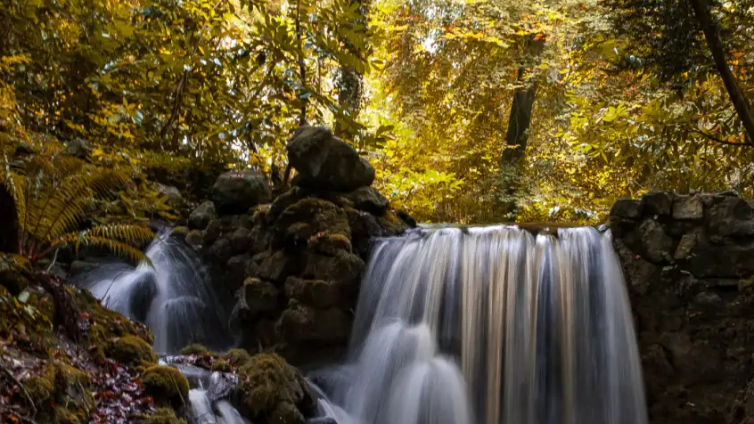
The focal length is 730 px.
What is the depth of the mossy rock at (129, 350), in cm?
593.8
